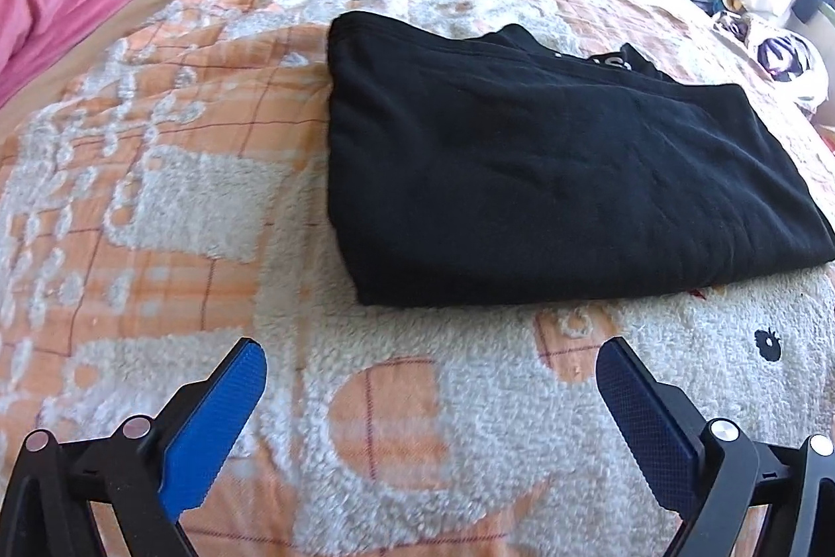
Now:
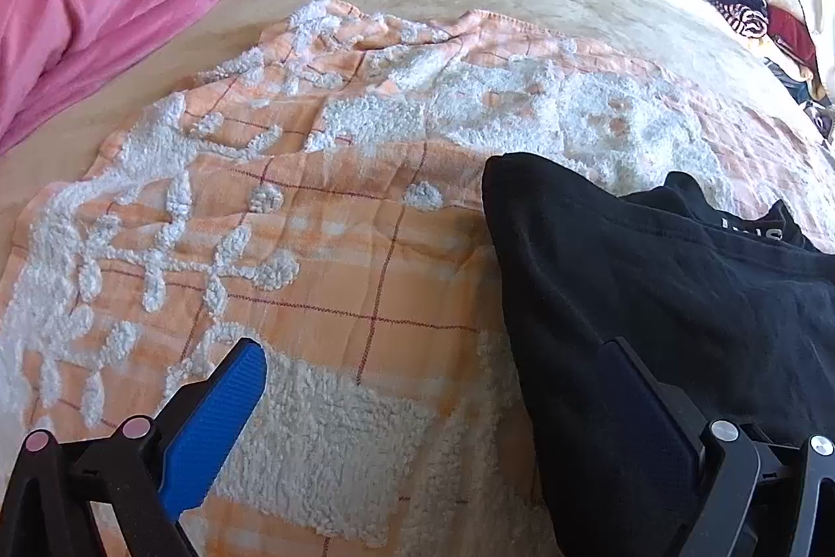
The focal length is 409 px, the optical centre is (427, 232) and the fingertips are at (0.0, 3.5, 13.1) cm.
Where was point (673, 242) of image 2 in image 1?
[489, 59]
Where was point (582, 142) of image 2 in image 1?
[425, 19]
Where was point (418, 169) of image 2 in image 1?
[287, 44]
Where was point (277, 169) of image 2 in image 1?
[191, 57]
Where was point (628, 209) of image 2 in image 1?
[444, 41]
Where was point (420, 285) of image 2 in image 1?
[285, 103]
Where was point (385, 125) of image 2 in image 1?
[268, 28]
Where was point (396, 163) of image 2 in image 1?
[270, 41]
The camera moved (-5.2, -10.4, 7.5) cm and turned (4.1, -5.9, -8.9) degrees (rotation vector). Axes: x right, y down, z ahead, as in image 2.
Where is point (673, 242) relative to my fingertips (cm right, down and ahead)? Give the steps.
In image 1: (489, 59)
Lens distortion: too large to triangulate
Estimated depth ≈ 21.4 cm
Right of the camera ≈ 14.8 cm
Down from the camera ≈ 0.6 cm
From the fingertips = (right, down, depth) − fingertips = (14.8, 0.6, 21.4) − (0.0, 3.5, 13.1) = (14.8, -2.9, 8.3) cm
Between the fingers? no
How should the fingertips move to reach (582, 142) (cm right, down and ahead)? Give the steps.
In image 1: (425, 19)
Lens distortion: too large to triangulate
Estimated depth ≈ 28.3 cm
Right of the camera ≈ 11.5 cm
Down from the camera ≈ -6.7 cm
From the fingertips = (right, down, depth) − fingertips = (11.5, -6.7, 28.3) − (0.0, 3.5, 13.1) = (11.5, -10.2, 15.2) cm
Between the fingers? no
